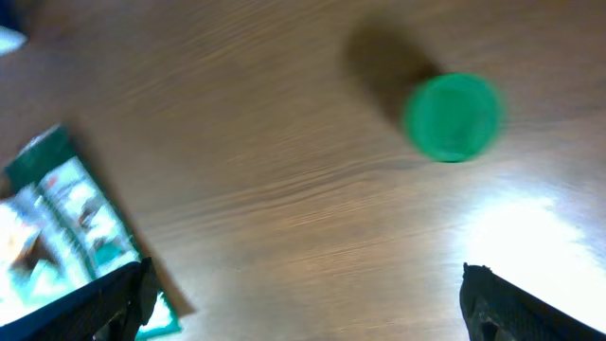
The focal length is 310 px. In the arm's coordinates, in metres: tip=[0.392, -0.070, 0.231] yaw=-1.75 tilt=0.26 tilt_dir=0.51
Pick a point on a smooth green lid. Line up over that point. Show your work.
Smooth green lid: pixel (453, 112)
Where the gripper would land: (339, 151)
Error right in the image ≈ 0.085 m
Error up in the image ≈ 0.047 m
Image right, in the arm's axes = (cos(yaw), sin(yaw)) = (cos(-1.75), sin(-1.75)) = (-0.178, -0.984)
Image up, in the arm's axes = (-sin(yaw), cos(yaw)) = (0.984, -0.178)
Move = error right × image right + error up × image up = 0.085 × (-0.178, -0.984) + 0.047 × (0.984, -0.178) = (0.031, -0.092) m
Goal = tip + move = (0.392, -0.070) + (0.031, -0.092) = (0.423, -0.162) m
Length of the move = √(0.031² + (-0.092)²) = 0.097 m
Lined up already (within 0.02 m)? 0.097 ≥ 0.02, so no
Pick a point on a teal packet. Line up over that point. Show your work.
Teal packet: pixel (49, 169)
Where the gripper would land: (339, 151)
Error right in the image ≈ -0.357 m
Error up in the image ≈ -0.032 m
Image right, in the arm's axes = (cos(yaw), sin(yaw)) = (cos(-1.75), sin(-1.75)) = (-0.178, -0.984)
Image up, in the arm's axes = (-sin(yaw), cos(yaw)) = (0.984, -0.178)
Move = error right × image right + error up × image up = -0.357 × (-0.178, -0.984) + (-0.032) × (0.984, -0.178) = (0.032, 0.357) m
Goal = tip + move = (0.392, -0.070) + (0.032, 0.357) = (0.424, 0.287) m
Length of the move = √(0.032² + 0.357²) = 0.358 m
Lined up already (within 0.02 m)? 0.358 ≥ 0.02, so no
